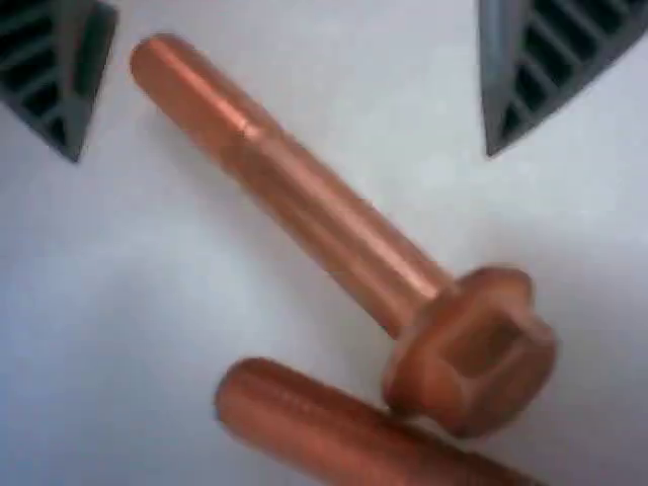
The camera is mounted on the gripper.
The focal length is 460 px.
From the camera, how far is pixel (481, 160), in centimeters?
11.9 centimeters.
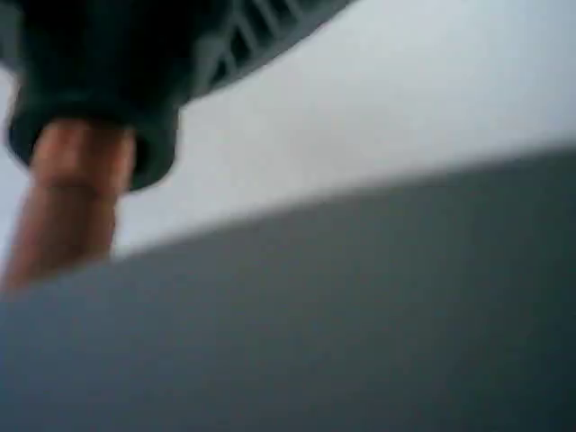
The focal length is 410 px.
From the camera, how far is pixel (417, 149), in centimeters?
32.1 centimeters.
